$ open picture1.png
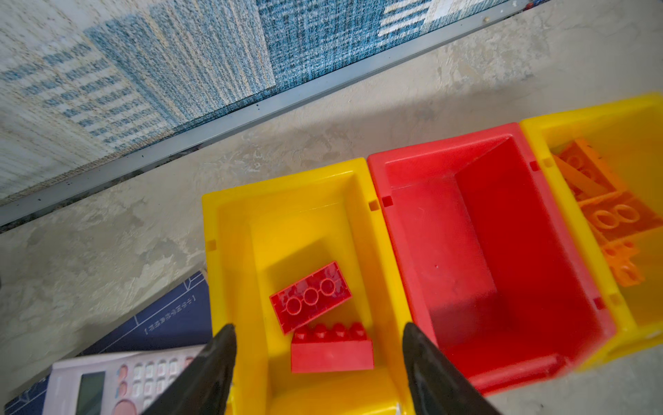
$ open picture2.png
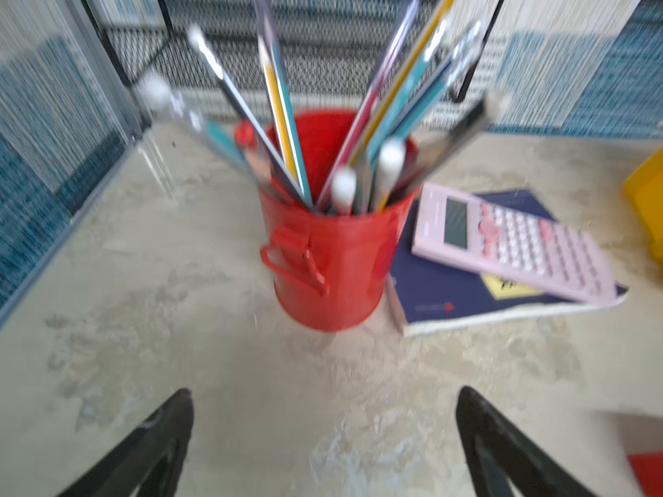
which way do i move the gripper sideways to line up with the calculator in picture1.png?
left
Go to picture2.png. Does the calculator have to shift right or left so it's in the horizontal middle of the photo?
left
